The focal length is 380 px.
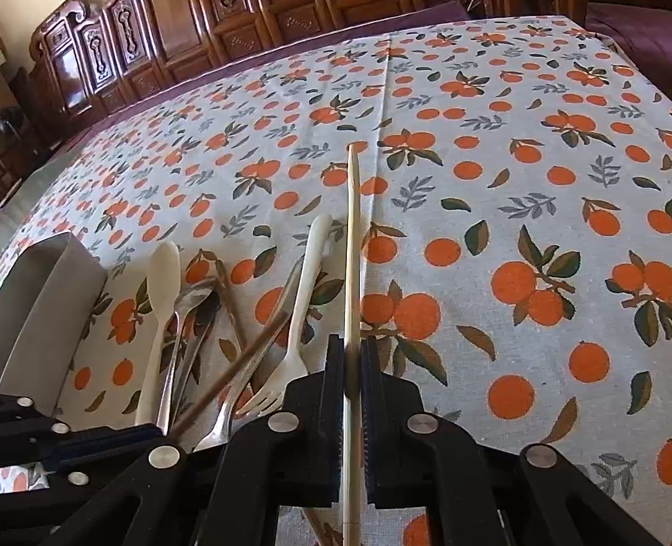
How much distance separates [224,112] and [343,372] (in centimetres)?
48.0

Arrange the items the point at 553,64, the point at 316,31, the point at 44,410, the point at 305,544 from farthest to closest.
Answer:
1. the point at 316,31
2. the point at 553,64
3. the point at 44,410
4. the point at 305,544

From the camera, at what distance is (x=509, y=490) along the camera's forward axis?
6.4cm

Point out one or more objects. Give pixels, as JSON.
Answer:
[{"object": "pale chopstick", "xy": [352, 270]}]

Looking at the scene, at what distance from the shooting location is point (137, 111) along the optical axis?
1.18 meters

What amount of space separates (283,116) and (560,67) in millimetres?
319

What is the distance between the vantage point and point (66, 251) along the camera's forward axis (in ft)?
0.87

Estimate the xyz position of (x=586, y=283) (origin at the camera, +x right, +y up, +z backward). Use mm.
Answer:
(130, -7, -169)

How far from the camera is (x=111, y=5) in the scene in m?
1.09

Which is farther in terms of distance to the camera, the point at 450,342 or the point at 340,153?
the point at 340,153

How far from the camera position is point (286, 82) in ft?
1.59

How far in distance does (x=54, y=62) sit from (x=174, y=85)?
0.82 meters

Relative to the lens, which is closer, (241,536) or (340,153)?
(241,536)

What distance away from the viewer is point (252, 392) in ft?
0.63

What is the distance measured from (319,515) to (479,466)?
0.352 feet

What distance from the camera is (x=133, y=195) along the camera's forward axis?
0.41 m

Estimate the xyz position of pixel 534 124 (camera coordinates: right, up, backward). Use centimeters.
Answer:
(16.1, 12.0, -26.4)

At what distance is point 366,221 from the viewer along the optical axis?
9.81 inches
